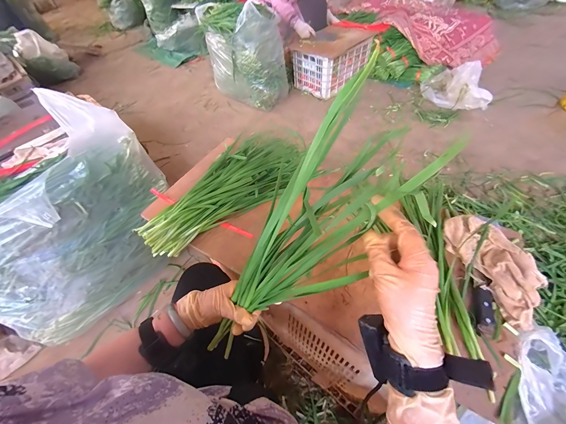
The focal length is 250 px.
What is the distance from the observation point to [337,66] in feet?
5.332

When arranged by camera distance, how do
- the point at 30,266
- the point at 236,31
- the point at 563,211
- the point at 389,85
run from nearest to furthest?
the point at 30,266, the point at 563,211, the point at 236,31, the point at 389,85

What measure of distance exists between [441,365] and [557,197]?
1.415 metres

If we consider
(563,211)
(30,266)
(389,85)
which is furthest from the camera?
(389,85)

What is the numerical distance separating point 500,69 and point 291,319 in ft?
8.233

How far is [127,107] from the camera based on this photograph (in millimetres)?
1914

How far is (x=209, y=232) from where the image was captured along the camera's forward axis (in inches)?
25.26

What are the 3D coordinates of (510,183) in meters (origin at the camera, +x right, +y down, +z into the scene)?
(1.088, -0.134, 1.181)

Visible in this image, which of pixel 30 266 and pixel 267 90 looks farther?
pixel 267 90

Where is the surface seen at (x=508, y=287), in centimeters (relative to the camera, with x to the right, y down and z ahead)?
(43.4, 14.6, 47.6)

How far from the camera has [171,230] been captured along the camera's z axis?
0.584m

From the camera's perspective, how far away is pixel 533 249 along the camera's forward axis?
0.890 m

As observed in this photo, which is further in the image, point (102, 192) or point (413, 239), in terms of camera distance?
point (102, 192)

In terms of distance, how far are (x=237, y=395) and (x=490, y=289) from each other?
0.521m

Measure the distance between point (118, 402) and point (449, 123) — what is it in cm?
188.6

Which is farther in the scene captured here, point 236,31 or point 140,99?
point 140,99

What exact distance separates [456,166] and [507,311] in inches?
40.10

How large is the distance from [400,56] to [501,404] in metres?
2.100

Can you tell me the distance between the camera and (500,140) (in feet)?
4.571

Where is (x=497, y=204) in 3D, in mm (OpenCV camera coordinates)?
(943, -32, 1089)

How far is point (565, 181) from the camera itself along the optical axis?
1178mm

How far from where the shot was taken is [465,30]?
1925mm

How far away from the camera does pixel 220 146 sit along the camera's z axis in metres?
0.869
